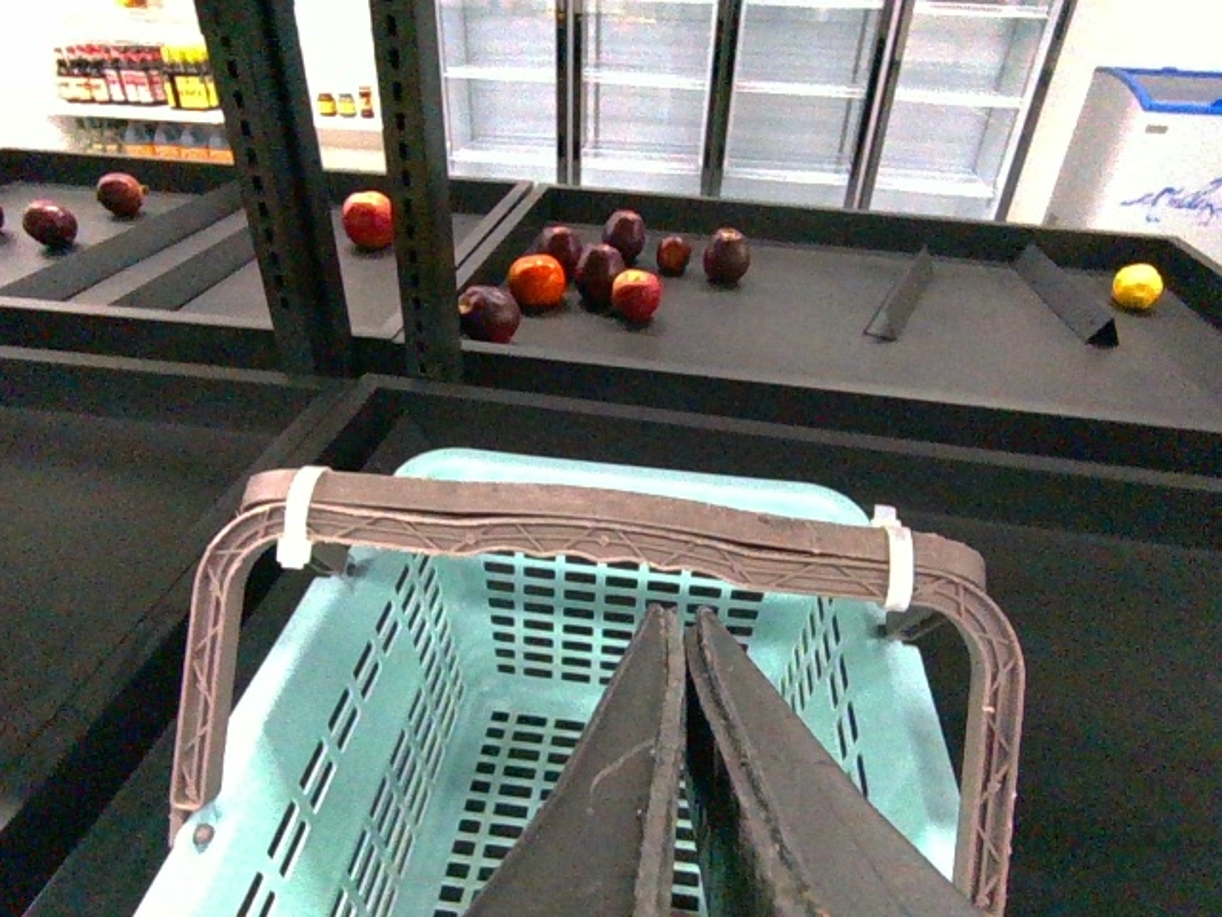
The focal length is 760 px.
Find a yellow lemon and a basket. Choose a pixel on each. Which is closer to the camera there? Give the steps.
Yellow lemon: at (1138, 285), depth ≈ 120.9 cm
Basket: at (382, 688), depth ≈ 40.7 cm
Depths: 40.7 < 120.9
Answer: basket
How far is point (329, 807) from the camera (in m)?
0.350
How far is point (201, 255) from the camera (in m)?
1.224
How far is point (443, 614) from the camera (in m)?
0.503
